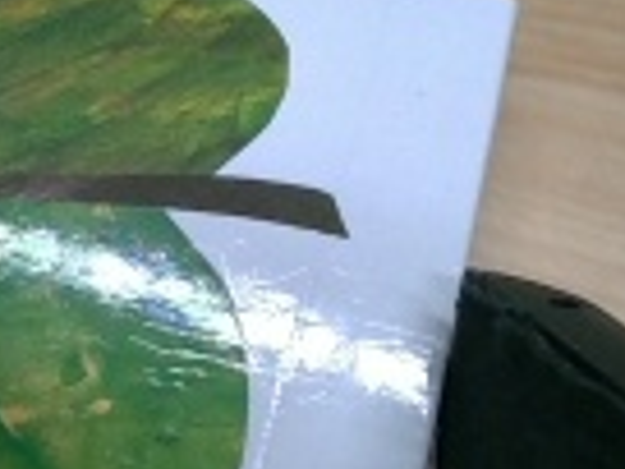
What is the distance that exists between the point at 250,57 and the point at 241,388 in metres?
0.040

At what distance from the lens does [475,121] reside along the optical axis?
11.1 cm

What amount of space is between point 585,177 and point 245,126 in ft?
0.179

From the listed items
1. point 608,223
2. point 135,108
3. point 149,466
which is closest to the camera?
point 149,466

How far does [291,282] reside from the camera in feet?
0.325

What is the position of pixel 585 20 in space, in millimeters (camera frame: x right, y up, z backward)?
(37, 30, -156)

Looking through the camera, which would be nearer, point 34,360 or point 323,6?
point 34,360

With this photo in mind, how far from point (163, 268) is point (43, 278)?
0.039ft

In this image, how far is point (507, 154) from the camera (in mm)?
144

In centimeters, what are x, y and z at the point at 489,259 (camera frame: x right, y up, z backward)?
(2.1, -0.3, -13.5)

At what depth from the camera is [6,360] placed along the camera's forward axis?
0.304 ft

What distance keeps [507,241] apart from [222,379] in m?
0.055

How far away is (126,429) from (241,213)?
25 mm

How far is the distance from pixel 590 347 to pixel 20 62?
0.069 meters

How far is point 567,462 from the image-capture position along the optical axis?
0.262 feet

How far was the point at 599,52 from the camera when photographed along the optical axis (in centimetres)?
15.3

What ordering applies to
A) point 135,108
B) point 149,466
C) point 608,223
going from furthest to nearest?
point 608,223 → point 135,108 → point 149,466

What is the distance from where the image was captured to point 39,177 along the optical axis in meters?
0.103

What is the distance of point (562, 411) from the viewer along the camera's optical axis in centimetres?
8.0

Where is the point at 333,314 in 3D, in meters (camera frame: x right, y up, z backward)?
(0.002, -0.008, -0.098)

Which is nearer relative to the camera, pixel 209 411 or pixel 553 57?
pixel 209 411

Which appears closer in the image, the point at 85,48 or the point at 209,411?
the point at 209,411

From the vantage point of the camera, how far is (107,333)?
95 mm
